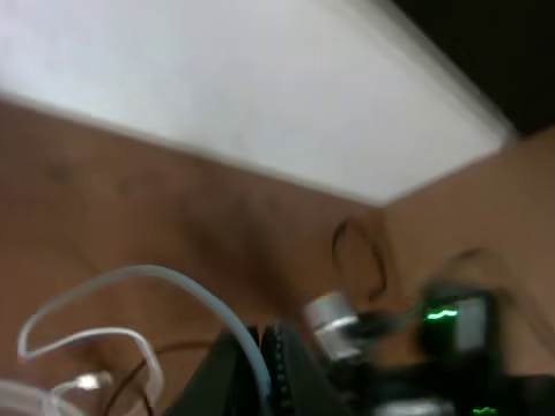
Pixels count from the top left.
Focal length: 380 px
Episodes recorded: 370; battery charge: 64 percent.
> Answer this for the image: the surface at (105, 355) closer to the camera than the surface at (355, 343)?
No
> How far off is the surface at (436, 168) from whoever took this picture?
982 millimetres
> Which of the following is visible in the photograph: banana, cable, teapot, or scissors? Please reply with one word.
Cable
> Tell me: the point at (177, 94) or the surface at (378, 346), which is nearer the camera?
The surface at (378, 346)
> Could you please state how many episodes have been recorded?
370 episodes
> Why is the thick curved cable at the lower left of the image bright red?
The thick curved cable is not bright red; it is a pale whitish grey.
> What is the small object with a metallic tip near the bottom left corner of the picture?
It appears to be a white cable connector with a shiny metallic end.
